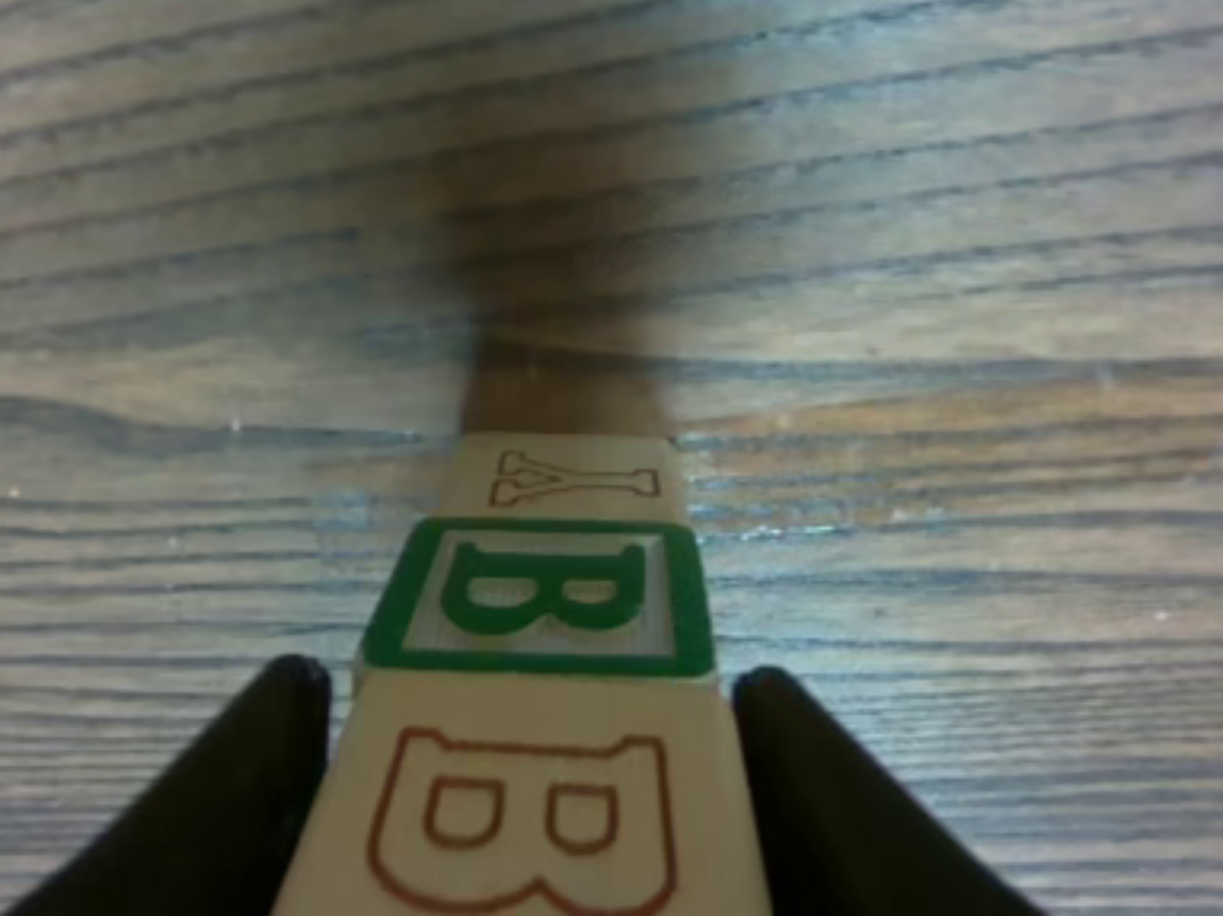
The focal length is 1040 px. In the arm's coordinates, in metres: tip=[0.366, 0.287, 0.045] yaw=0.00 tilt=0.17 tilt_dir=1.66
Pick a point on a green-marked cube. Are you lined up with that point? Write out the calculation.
Green-marked cube: at (515, 595)
Where the gripper would land: (565, 499)
Offset right in the picture ≈ -0.004 m
Offset up in the picture ≈ 0.010 m (as if seen from straight overhead; perspective puts the point's pixel below the landing spot)
Picture right, in the arm's axes = (cos(yaw), sin(yaw)) = (cos(0.00), sin(0.00)) = (1.000, 0.000)
Picture up, in the arm's axes = (-sin(yaw), cos(yaw)) = (0.000, 1.000)
Move = offset right × picture right + offset up × picture up = -0.004 × (1.000, 0.000) + 0.010 × (0.000, 1.000) = (-0.004, 0.010) m
Target = tip + move = (0.366, 0.287) + (-0.004, 0.010) = (0.362, 0.297) m
Length of the move = √((-0.004)² + 0.010²) = 0.011 m
Lined up (within 0.02 m)? 0.011 < 0.02, so yes
